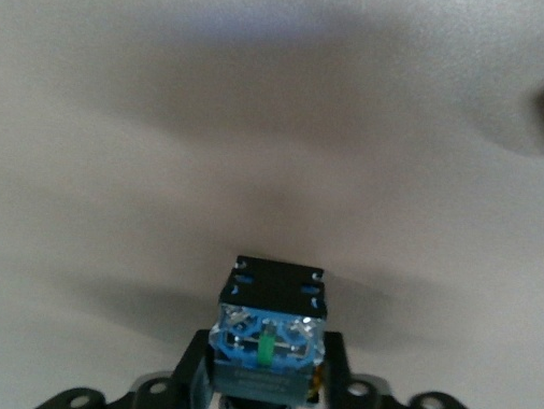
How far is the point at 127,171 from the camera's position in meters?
0.142

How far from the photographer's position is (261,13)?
0.386 ft

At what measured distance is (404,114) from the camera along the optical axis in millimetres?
125

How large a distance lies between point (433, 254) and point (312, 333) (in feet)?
0.168

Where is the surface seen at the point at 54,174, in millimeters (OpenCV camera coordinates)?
(-74, -10, 146)

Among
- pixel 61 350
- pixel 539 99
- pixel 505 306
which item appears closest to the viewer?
pixel 539 99

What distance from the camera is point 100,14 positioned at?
12.2 centimetres

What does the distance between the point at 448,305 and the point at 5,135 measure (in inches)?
6.50

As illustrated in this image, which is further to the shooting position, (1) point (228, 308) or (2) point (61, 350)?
(2) point (61, 350)

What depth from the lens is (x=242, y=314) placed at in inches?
5.16

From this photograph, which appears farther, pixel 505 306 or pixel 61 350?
pixel 61 350

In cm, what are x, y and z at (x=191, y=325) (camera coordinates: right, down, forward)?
(-3.2, 4.8, 16.7)

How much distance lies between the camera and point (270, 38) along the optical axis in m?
0.120

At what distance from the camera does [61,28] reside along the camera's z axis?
125mm

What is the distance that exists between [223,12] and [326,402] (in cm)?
11.9

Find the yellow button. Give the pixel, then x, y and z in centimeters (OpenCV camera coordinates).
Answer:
[261,369], at (-0.3, 5.3, 13.4)

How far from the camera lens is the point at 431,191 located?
0.438ft

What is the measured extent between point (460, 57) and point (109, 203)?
12.3 centimetres
